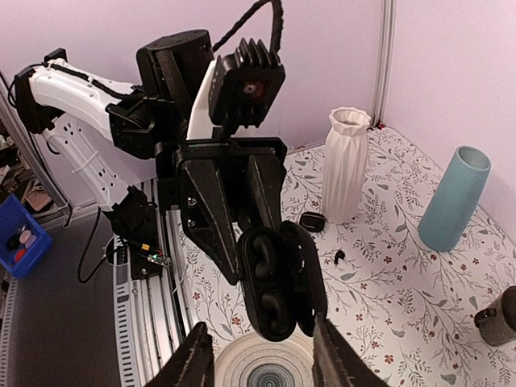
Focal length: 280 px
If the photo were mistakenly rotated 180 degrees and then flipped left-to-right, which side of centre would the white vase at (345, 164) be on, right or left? right
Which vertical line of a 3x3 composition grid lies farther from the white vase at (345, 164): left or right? left
